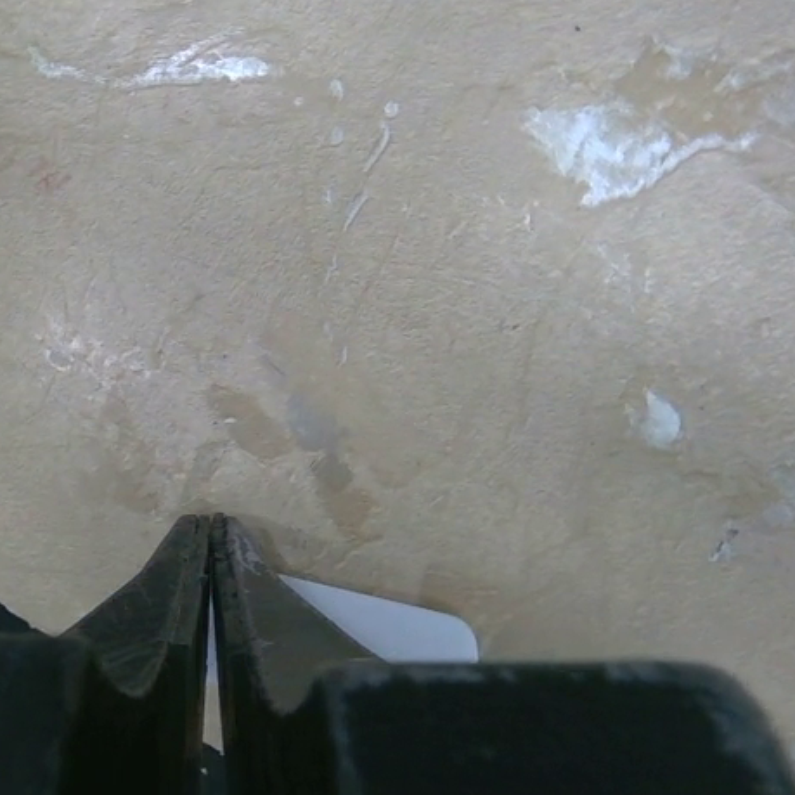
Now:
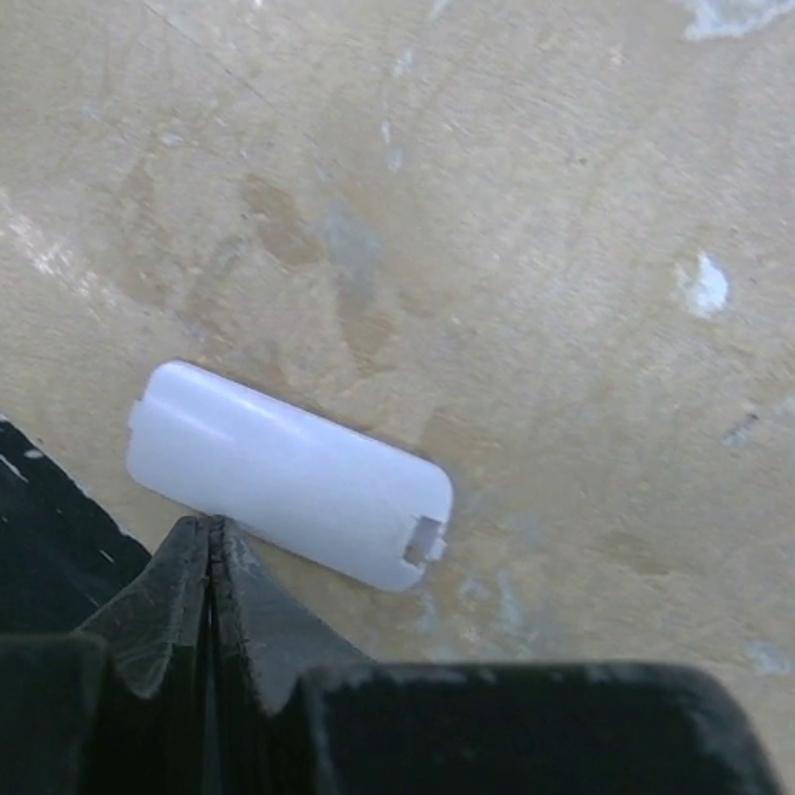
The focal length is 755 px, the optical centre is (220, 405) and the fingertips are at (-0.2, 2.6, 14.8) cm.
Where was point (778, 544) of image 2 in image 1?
[790, 647]
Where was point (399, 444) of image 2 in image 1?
[403, 601]
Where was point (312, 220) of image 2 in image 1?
[278, 416]
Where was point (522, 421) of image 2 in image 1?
[512, 567]
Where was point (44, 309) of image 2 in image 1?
[52, 528]
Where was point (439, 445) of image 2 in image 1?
[438, 600]
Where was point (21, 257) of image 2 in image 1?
[24, 486]
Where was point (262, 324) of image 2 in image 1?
[251, 515]
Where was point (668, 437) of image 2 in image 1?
[656, 561]
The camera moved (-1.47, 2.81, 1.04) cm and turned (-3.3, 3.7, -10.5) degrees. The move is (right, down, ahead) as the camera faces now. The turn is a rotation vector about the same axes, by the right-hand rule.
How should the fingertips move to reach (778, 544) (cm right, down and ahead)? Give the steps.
In image 1: (790, 647)
Lens distortion: small
With the camera's turn undone = (790, 647) rotated by (3.3, -3.7, 10.5) degrees = (662, 680)
Parallax in y = 680 - 544 = 136 px
Pixels from centre = 680 - 405 = 275 px
Depth = (focal length × move down - pixels from centre × move ahead) / parallax = (755 × 2.81 - 275 × 1.04) / 136 = (2121.55 - 286) / 136 = 1835.55 / 136 = 13.5 cm
Right of the camera = (x - centre x) × depth / focal length = (778 - 220) × 13.5 / 755 = 10.0 cm
Down from the camera = (y - centre y) × depth / focal length = (544 - 405) × 13.5 / 755 = 2.5 cm
From the fingertips = (right, down, depth) - fingertips = (10.0, 2.5, 13.5) - (-0.2, 2.6, 14.8) = (10.2, -0.1, -1.3) cm
Between the fingers? no
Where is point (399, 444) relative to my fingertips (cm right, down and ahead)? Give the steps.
In image 1: (403, 601)
Lens distortion: small
With the camera's turn undone = (403, 601) rotated by (3.3, -3.7, 10.5) degrees = (317, 578)
Parallax in y = 578 - 444 = 134 px
Pixels from centre = 578 - 405 = 173 px
Depth = (focal length × move down - pixels from centre × move ahead) / parallax = (755 × 2.81 - 173 × 1.04) / 134 = (2121.55 - 179.92) / 134 = 1941.63 / 134 = 14.5 cm
Right of the camera = (x - centre x) × depth / focal length = (399 - 220) × 14.5 / 755 = 3.4 cm
Down from the camera = (y - centre y) × depth / focal length = (444 - 405) × 14.5 / 755 = 0.7 cm
From the fingertips = (right, down, depth) - fingertips = (3.4, 0.7, 14.5) - (-0.2, 2.6, 14.8) = (3.6, -1.9, -0.3) cm
Between the fingers? maybe
